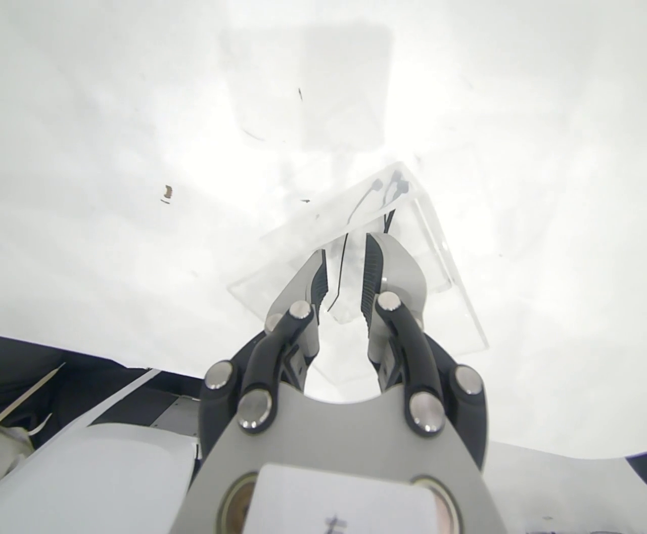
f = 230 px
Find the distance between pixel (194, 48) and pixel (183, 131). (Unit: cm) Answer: About 3 centimetres
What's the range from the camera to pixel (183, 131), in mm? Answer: About 106 millimetres
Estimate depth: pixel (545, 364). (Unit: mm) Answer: About 180 millimetres
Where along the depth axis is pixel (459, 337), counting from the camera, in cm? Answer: About 17 centimetres
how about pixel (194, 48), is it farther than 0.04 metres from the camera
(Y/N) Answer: Y
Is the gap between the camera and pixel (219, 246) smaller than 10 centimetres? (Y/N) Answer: N
